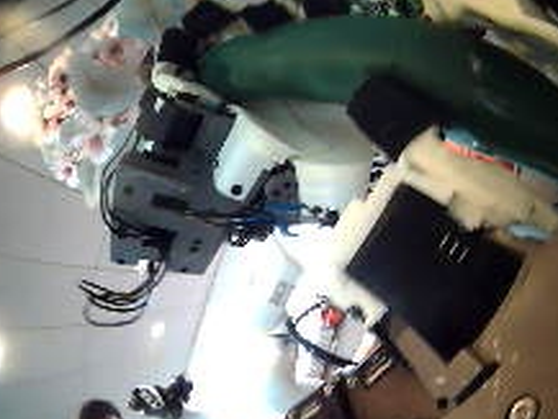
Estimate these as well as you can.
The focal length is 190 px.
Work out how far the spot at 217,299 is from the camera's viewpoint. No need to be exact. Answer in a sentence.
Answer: Measured from the camera, the spot at 217,299 is 2.7m away.
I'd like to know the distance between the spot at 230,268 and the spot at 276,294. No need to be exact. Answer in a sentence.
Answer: Taking depth into account, the spot at 230,268 and the spot at 276,294 are 2.8m apart.
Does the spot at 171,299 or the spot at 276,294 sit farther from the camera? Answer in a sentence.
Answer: Ranking the spot at 171,299 and the spot at 276,294 by depth, the farther comes out as the spot at 171,299.
